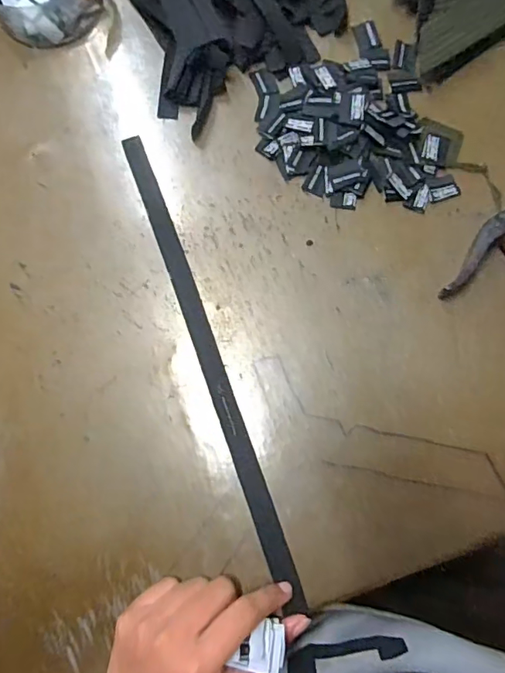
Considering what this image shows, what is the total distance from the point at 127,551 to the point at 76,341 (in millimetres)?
156

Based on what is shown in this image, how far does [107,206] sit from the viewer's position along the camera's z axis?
15.45 inches

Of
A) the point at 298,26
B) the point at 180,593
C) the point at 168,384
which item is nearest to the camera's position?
the point at 180,593

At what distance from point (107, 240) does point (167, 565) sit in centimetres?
24.5

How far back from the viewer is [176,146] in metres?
0.40

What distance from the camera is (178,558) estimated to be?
1.123 feet

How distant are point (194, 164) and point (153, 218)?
56mm

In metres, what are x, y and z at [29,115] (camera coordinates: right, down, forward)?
(-0.185, -0.184, 0.413)

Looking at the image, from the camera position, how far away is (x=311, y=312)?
1.205ft

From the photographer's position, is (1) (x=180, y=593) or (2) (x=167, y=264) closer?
(1) (x=180, y=593)

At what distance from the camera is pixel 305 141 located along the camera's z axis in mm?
377

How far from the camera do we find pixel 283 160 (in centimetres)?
38.5

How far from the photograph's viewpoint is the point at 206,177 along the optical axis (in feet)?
1.29

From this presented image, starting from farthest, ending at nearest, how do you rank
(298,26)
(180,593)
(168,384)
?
(298,26) → (168,384) → (180,593)

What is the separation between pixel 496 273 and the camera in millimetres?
366

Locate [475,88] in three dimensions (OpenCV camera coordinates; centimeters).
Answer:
(18.1, -20.2, 39.8)

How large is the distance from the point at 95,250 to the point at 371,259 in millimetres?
215

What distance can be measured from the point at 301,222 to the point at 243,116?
0.10m

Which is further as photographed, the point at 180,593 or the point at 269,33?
the point at 269,33

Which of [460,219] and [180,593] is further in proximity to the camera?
[460,219]

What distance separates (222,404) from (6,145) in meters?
0.28

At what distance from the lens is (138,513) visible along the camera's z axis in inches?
13.84

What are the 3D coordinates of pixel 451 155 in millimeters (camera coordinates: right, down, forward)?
(156, -143, 386)
